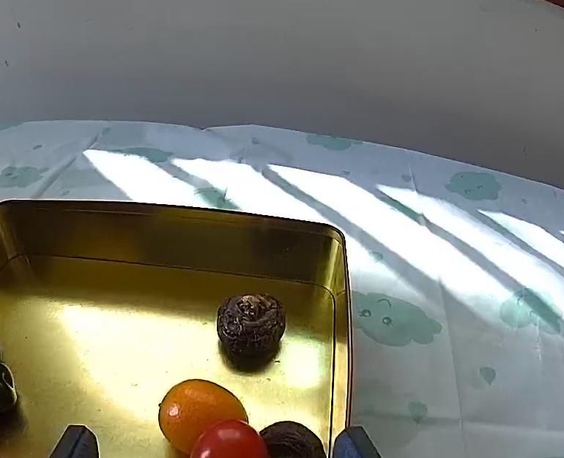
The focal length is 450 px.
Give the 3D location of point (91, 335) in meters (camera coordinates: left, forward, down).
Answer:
(0.111, 0.241, 0.060)

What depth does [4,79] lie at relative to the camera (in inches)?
24.63

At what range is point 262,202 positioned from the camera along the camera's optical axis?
37.5 centimetres

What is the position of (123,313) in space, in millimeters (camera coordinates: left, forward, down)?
(96, 258, 50)

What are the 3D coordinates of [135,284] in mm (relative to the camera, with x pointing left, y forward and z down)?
(94, 279, 35)

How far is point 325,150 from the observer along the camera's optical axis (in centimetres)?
45.9

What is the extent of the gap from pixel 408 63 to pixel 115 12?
39.9 cm

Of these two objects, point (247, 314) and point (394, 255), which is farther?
point (394, 255)

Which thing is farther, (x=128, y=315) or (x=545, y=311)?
(x=545, y=311)

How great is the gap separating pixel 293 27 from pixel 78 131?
0.978 ft

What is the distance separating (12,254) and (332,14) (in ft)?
1.522

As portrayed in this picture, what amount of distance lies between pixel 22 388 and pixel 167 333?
90 millimetres

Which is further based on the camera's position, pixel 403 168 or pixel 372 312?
pixel 403 168

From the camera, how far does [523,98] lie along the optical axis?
54.0 centimetres

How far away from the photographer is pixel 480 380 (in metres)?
0.239

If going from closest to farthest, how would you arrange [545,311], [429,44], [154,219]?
[154,219] < [545,311] < [429,44]

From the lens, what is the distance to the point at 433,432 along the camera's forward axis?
8.16 inches

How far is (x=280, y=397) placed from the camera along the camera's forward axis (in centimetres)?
21.9

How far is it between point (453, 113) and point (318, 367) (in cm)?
46.4

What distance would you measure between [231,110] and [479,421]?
52.0 centimetres

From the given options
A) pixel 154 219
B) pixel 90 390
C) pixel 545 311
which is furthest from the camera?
pixel 545 311

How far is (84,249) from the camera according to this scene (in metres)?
0.290

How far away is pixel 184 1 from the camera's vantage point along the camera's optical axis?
1.789ft
